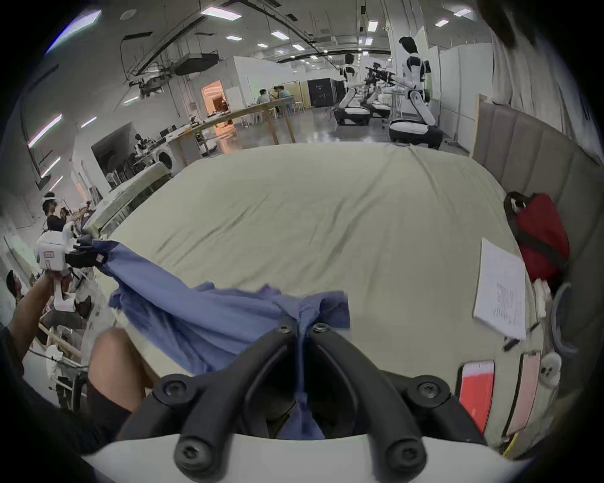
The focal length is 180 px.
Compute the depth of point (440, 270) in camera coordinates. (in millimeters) approx. 266 mm
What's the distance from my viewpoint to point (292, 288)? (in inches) approx. 11.9 in
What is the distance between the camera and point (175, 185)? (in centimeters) approx. 93.7 cm
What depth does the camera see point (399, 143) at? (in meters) approx. 0.769 m
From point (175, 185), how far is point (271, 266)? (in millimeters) approx. 1054 mm
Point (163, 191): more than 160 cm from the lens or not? nope
